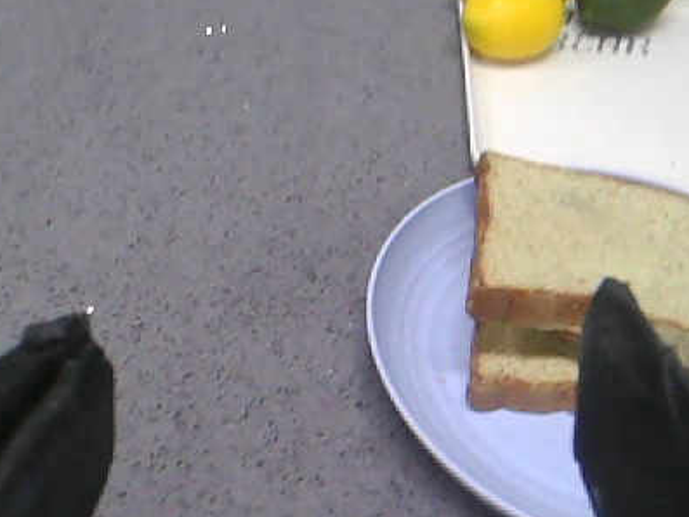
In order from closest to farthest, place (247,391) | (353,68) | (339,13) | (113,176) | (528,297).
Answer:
(528,297)
(247,391)
(113,176)
(353,68)
(339,13)

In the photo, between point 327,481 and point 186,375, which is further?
point 186,375

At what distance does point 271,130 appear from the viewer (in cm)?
52.6

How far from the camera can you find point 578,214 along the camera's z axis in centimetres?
38.5

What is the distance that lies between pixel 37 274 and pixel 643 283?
287 millimetres

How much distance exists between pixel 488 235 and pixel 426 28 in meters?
0.309

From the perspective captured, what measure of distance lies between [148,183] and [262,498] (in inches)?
8.30

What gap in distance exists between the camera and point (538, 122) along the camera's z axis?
538 millimetres

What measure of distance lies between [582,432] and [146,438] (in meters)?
0.281

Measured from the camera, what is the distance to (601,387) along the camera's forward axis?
107 mm

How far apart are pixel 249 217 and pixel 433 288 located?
11.3cm

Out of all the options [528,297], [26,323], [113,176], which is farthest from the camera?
[113,176]

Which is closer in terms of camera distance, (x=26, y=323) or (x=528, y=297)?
(x=528, y=297)

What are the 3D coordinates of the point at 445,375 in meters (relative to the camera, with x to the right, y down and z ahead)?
(0.045, 0.052, 0.384)

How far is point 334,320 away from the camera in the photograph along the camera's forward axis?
1.357ft

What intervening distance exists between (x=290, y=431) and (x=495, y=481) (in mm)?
87

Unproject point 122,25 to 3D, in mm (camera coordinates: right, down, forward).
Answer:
(-162, -170, 614)

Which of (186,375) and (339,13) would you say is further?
(339,13)

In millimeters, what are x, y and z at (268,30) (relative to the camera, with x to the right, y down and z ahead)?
(-56, -168, 618)

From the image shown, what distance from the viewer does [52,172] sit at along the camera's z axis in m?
0.488

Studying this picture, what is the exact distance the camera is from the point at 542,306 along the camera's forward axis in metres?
0.343

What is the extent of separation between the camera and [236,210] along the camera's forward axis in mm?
470

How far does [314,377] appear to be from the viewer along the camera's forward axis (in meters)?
0.388
